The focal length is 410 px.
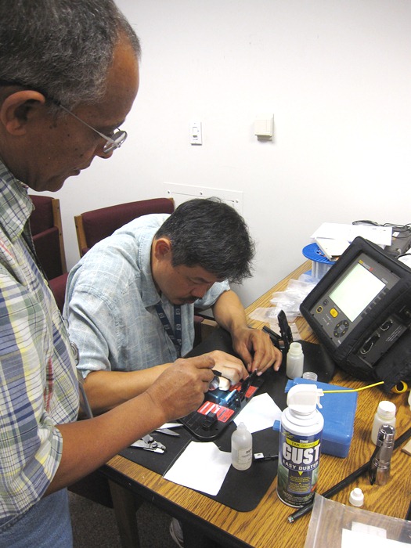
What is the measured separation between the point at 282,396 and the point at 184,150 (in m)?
1.75

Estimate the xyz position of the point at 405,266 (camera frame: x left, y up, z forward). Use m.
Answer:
(-0.50, 0.02, 1.01)

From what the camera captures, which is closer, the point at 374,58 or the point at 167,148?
the point at 374,58

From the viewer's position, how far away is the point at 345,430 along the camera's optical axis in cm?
83

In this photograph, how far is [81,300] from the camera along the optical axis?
109 cm

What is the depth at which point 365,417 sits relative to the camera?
0.96 m

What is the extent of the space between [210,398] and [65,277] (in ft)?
3.66

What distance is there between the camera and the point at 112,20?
0.54m

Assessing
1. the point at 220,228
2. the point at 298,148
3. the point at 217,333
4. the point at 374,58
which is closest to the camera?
the point at 220,228

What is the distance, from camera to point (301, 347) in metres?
1.10

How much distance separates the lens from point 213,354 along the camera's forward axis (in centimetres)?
111

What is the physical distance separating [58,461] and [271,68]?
195 cm

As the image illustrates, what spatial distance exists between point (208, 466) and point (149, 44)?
225cm

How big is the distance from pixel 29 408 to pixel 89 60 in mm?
441

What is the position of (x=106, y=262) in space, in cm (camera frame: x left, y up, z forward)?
(29, 3, 118)

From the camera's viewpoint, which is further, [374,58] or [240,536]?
[374,58]

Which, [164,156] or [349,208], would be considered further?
[164,156]

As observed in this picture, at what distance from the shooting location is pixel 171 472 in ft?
2.70

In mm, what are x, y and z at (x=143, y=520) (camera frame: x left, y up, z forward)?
(248, -992, 1638)

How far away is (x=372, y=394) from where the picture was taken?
1.04 meters

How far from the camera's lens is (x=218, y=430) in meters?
0.91

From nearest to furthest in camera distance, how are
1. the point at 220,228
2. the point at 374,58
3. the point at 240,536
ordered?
the point at 240,536
the point at 220,228
the point at 374,58

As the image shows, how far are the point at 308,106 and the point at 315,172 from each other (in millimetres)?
313
